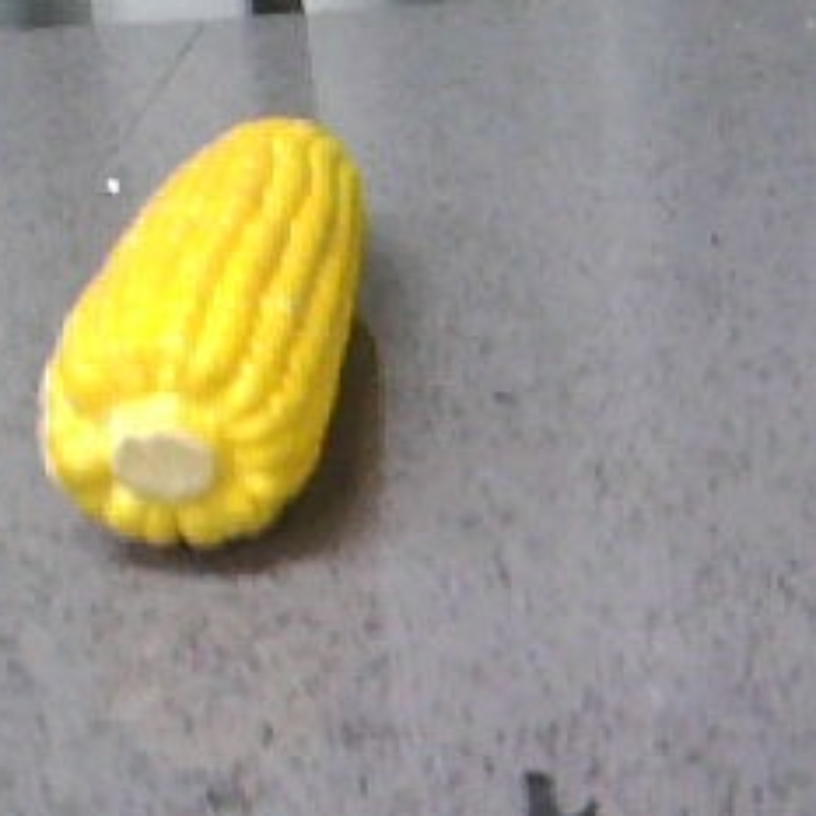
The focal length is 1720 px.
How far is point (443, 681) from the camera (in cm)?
27.2
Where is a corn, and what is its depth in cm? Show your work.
Position in the image: (187, 390)
Edge pixels: (83, 294), (340, 362)
Apparent size = sqrt((340 - 83)^2 + (362 - 294)^2) = 266 px
Real size ≈ 4.8 cm
Depth = focal length * real size / apparent size = 1720 * 4.8 / 266 = 31.0 cm
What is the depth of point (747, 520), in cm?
30.9
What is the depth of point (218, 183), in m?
0.355
